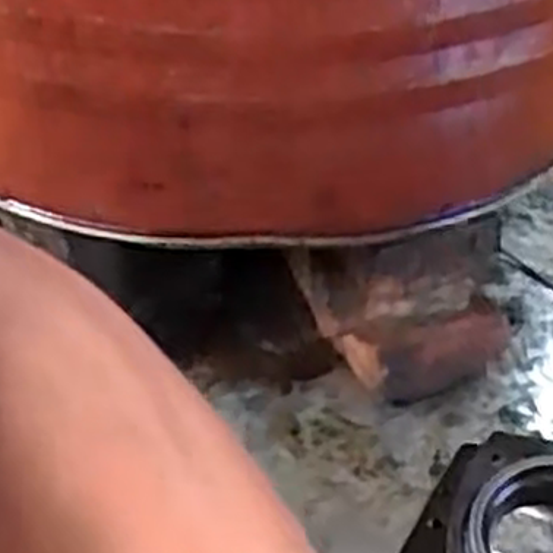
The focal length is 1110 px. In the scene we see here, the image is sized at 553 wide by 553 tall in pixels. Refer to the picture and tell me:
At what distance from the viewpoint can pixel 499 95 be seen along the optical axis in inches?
26.38

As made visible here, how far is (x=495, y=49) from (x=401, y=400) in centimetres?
28.9

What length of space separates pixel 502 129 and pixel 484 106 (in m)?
0.024

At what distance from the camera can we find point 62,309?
0.301 m

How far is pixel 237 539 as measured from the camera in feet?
0.877

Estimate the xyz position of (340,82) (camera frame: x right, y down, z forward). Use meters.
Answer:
(0.035, -0.107, 0.617)

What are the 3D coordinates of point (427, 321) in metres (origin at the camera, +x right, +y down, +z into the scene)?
(0.112, 0.033, 0.812)

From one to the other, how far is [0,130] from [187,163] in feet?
0.394

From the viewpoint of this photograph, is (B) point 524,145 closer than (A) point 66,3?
No

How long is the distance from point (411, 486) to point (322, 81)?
1.004 ft

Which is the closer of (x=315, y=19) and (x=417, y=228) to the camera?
(x=315, y=19)

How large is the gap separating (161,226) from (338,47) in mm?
157

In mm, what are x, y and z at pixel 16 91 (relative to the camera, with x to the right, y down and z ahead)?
(-149, -106, 646)

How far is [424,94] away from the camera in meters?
0.642

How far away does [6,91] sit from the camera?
65.1 cm

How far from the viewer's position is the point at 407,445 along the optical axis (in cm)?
79.7

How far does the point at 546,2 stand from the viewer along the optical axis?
652 millimetres

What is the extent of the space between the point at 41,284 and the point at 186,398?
52 millimetres

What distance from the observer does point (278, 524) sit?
27.3 centimetres

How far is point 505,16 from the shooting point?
0.643 metres
